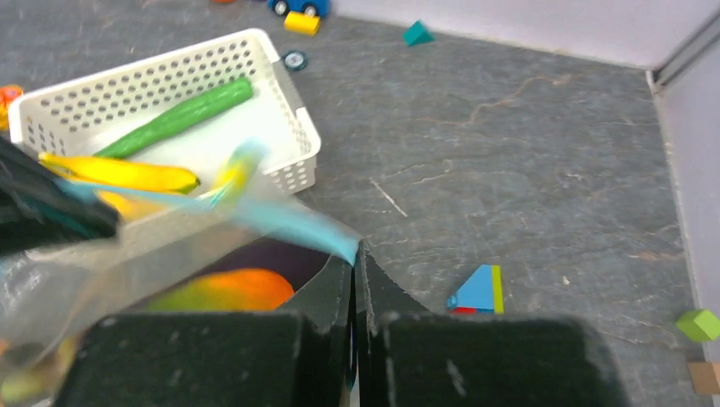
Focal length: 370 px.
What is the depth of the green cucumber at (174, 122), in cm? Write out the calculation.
True span ≈ 3.4 cm
Opposite edges: (168, 109), (180, 134)
Span in pixels = √((180 - 168)² + (134 - 109)²) = 28 px
Depth = focal length · true span / span in pixels = 370 · 3.4 / 28 = 44.9 cm
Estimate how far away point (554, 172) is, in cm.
48.7
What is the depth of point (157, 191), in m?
0.406
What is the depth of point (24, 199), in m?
0.149
